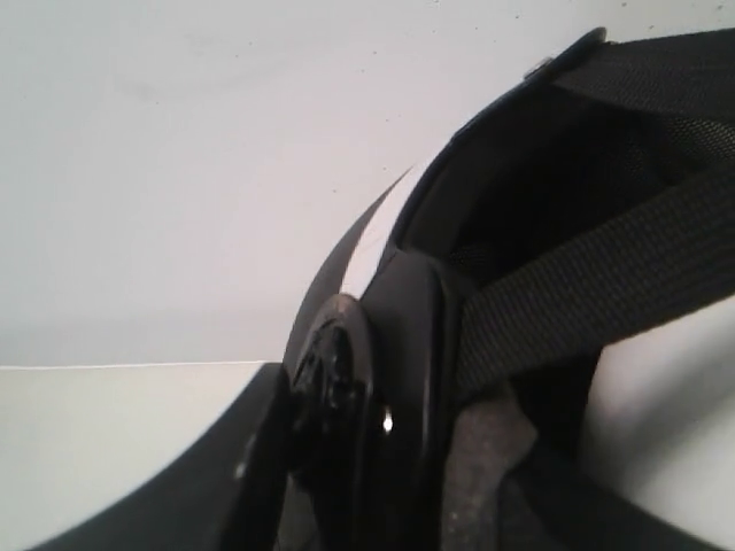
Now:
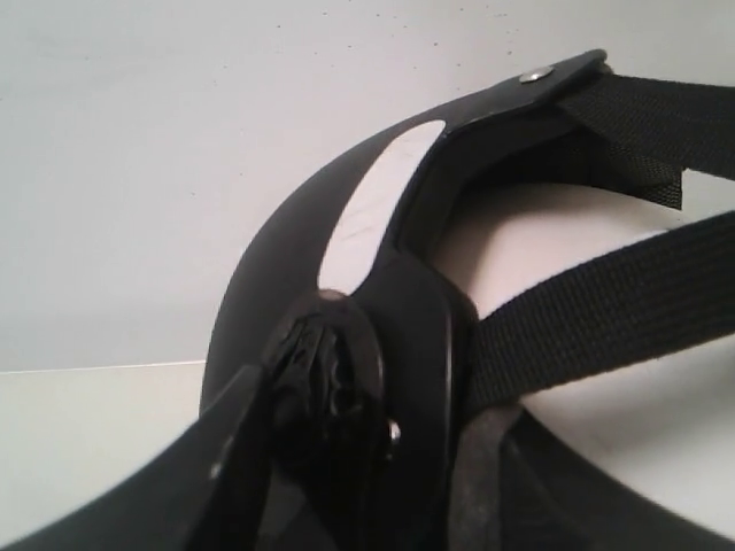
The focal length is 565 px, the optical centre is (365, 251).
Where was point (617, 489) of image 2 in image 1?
on the gripper
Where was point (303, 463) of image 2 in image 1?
moved
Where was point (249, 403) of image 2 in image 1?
on the gripper
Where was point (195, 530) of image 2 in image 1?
on the gripper
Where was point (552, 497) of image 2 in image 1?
on the gripper
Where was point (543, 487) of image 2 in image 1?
on the gripper
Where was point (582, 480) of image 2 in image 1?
on the gripper
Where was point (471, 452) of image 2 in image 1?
on the gripper
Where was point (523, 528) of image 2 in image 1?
on the gripper
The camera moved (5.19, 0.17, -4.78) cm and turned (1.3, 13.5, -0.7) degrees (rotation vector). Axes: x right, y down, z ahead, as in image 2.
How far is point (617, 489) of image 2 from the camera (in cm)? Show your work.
Same point in image 1: it moves with the camera, so can't triangulate
Depth ≈ 7.2 cm
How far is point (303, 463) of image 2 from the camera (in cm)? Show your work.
Same point in image 1: it moved, so can't triangulate
Depth ≈ 9.8 cm
